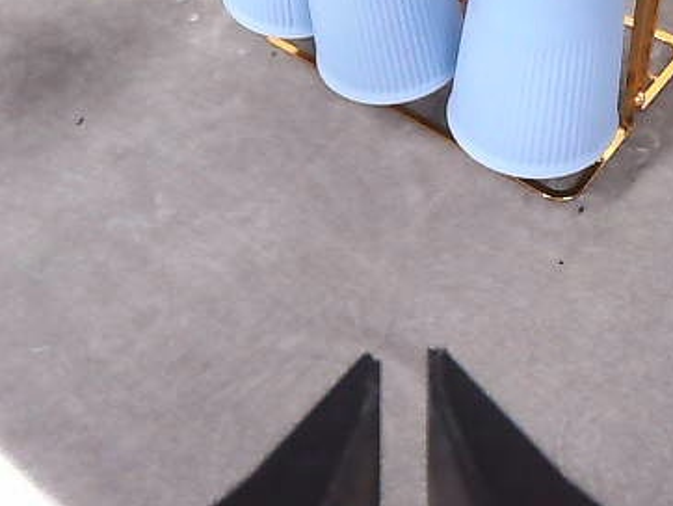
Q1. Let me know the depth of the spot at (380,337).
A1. Somewhere near 40.2cm.

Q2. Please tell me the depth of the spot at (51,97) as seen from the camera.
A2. It's 53.0cm away.

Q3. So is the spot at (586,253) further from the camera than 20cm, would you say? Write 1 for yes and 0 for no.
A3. 1

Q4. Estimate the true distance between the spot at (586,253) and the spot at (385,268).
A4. They're about 9.9cm apart.

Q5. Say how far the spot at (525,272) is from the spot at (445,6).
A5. 13.3cm or so.

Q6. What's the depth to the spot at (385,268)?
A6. Around 41.9cm.

